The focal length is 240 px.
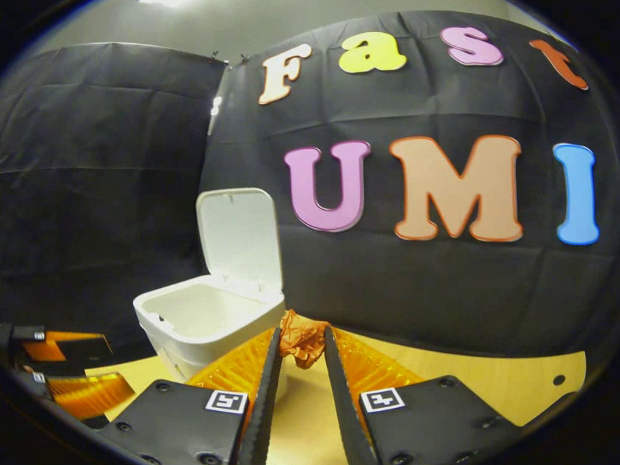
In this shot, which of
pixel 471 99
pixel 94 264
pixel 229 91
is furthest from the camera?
pixel 229 91

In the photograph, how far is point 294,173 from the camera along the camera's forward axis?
0.736 meters

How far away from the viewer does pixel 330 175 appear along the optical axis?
658 millimetres

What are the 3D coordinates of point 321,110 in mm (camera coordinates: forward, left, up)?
(644, -38, 418)

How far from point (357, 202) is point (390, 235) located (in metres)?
0.128

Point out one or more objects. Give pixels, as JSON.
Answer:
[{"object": "orange crumpled paper", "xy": [300, 343]}, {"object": "bin", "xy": [204, 314]}]

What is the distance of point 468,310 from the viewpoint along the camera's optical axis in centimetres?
46.7

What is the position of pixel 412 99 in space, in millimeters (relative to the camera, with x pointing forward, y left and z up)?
(481, -260, 383)

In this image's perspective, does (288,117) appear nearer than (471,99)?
No

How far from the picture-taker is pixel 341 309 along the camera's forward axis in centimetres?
69.1

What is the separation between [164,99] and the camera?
78.9cm

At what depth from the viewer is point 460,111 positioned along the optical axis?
416 mm

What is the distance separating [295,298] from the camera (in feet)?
2.627

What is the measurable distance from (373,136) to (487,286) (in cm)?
50.2

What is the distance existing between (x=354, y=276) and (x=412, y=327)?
23.2 centimetres

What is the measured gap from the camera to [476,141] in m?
0.412

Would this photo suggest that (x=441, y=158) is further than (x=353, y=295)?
No

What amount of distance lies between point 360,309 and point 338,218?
303 mm
